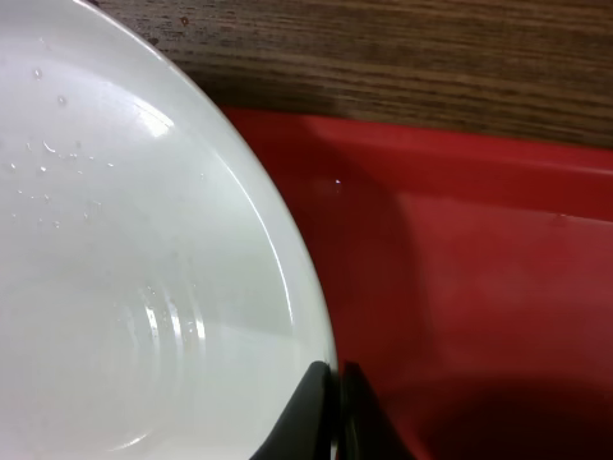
I need to know: is the surface at (401,54) over 0.07 meters from the camera? (Y/N)
Answer:
Y.
Range to the surface at (460,286) in meters?
Answer:
0.107 meters.
what is distance between the red tray located at (543,256) and the surface at (498,114)
Report lengths in meters.
Answer:
0.038 meters.
